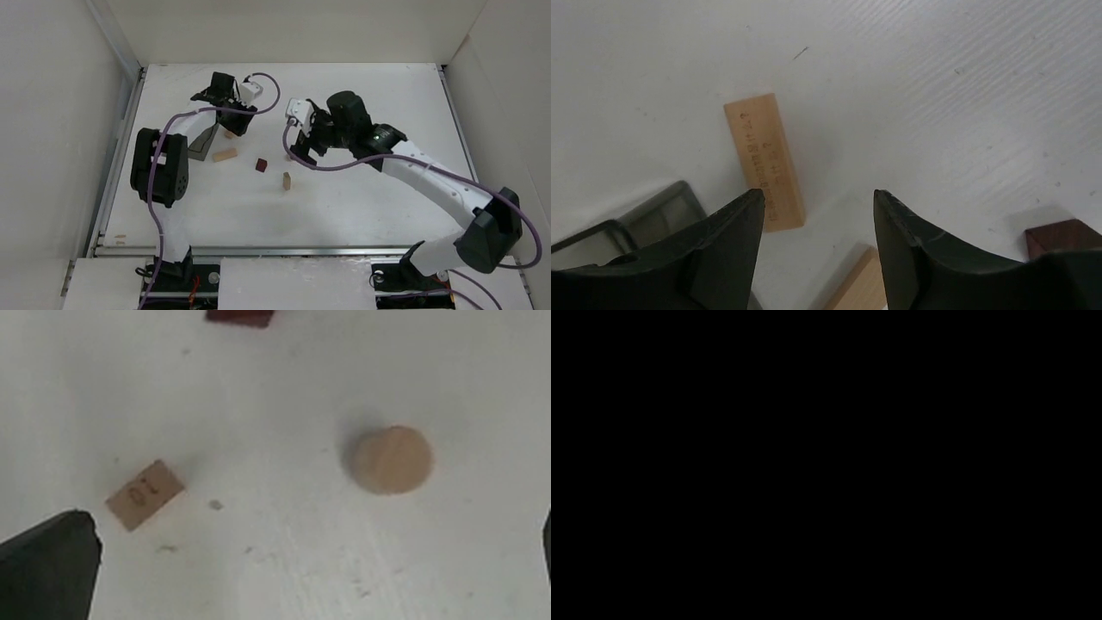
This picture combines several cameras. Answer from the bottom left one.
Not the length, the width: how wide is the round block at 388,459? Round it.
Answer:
Approximately 3 centimeters.
